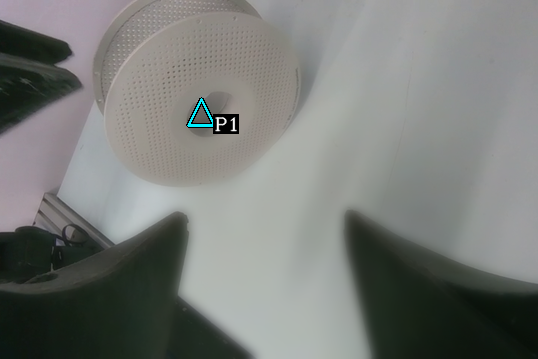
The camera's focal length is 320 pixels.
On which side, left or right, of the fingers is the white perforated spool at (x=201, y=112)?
Left for the white perforated spool at (x=201, y=112).

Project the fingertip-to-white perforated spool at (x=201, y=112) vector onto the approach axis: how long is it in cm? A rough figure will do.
The white perforated spool at (x=201, y=112): 17 centimetres.

